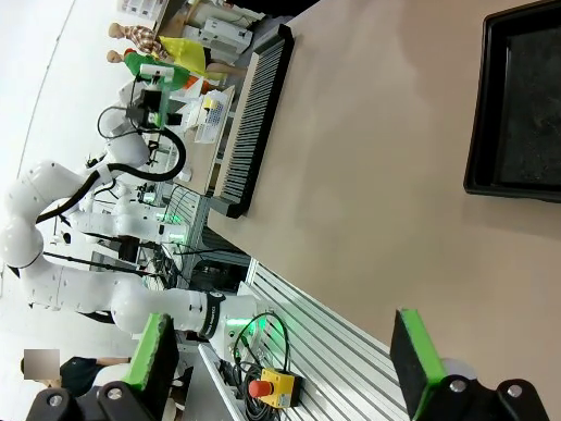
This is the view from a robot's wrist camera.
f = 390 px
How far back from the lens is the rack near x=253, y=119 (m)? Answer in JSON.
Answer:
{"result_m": 0.95}
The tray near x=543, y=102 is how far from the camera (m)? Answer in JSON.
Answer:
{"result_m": 0.28}
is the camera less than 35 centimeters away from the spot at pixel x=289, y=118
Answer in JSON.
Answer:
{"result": false}
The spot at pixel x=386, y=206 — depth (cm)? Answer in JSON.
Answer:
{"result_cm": 48}
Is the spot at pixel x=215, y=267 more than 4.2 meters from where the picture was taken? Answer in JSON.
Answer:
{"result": false}
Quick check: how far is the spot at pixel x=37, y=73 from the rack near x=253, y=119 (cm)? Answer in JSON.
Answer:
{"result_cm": 473}
